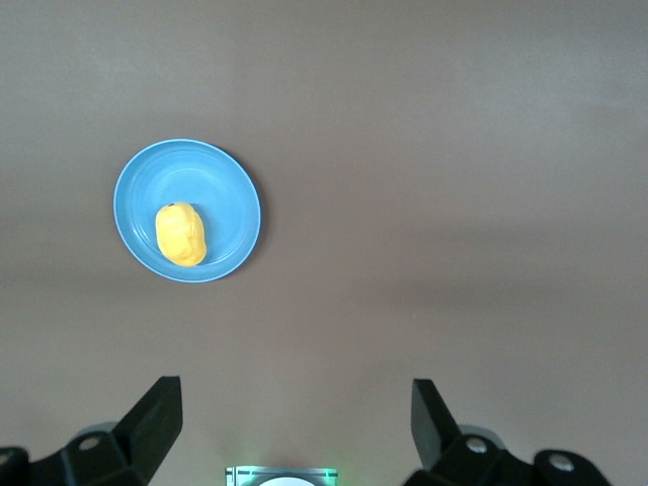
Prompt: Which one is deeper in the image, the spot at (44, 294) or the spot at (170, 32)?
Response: the spot at (44, 294)

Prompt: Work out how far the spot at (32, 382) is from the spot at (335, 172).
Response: around 58.0 cm

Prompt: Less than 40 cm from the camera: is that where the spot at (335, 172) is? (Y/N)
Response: N

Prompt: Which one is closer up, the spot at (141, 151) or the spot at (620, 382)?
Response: the spot at (141, 151)

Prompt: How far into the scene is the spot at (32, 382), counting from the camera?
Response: around 61.7 cm

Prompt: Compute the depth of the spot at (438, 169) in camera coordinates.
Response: around 54.3 cm

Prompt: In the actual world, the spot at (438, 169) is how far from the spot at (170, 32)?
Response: around 39.2 cm

